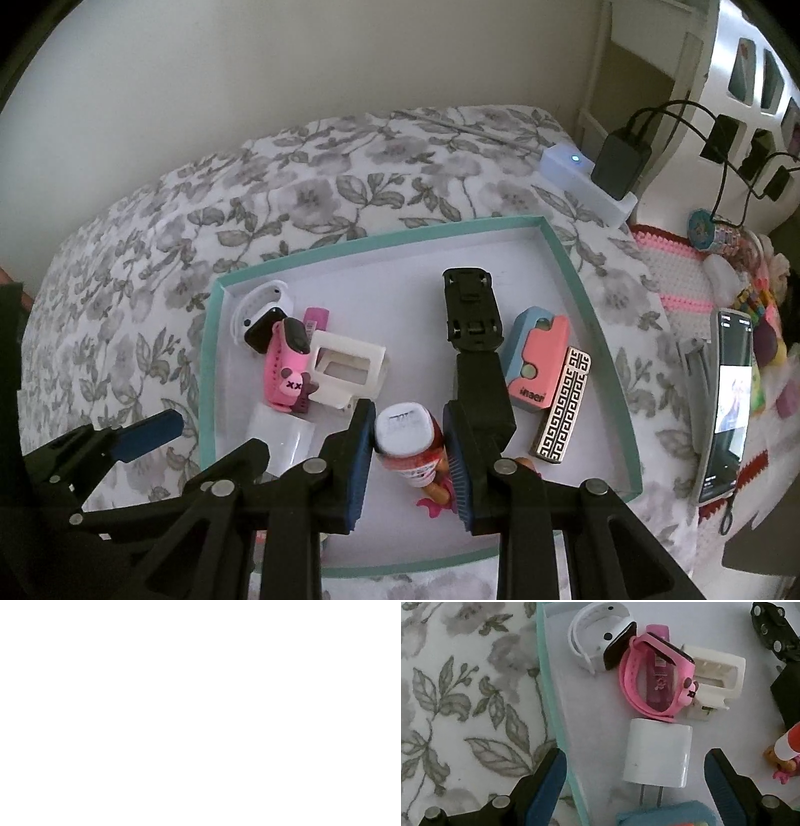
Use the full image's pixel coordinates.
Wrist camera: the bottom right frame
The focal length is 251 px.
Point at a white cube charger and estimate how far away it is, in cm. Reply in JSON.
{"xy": [659, 753], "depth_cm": 15.1}
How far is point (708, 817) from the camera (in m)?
0.149
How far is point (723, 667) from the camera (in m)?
0.175
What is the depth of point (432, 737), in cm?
15.9
